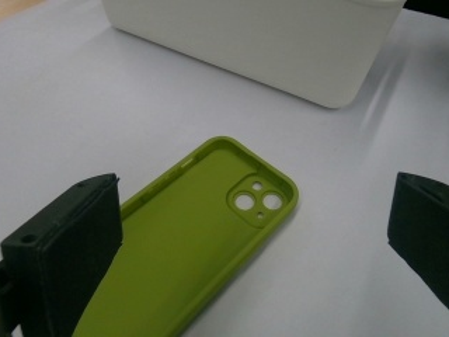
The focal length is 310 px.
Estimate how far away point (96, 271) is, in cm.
7.8
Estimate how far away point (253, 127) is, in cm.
24.1
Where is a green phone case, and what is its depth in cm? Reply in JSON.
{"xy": [197, 228], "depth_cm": 18.8}
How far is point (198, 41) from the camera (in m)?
0.270
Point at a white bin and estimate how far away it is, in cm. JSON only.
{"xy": [300, 45], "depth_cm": 22.1}
